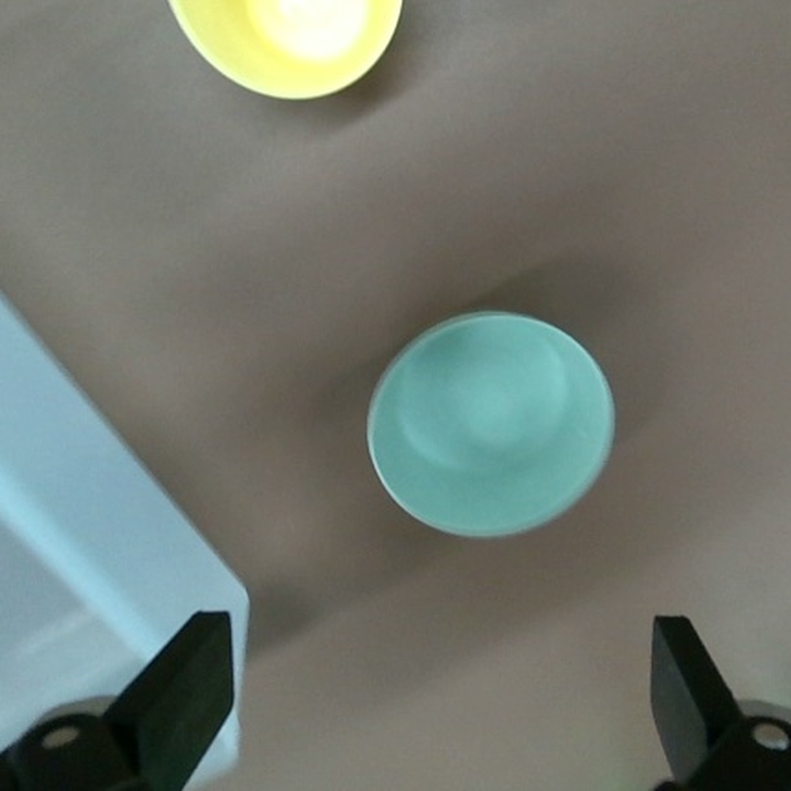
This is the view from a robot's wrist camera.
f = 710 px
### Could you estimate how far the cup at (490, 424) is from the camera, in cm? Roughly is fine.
36

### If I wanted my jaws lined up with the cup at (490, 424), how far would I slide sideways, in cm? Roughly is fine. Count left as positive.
-1

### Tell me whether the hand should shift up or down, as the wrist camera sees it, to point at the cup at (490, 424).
up

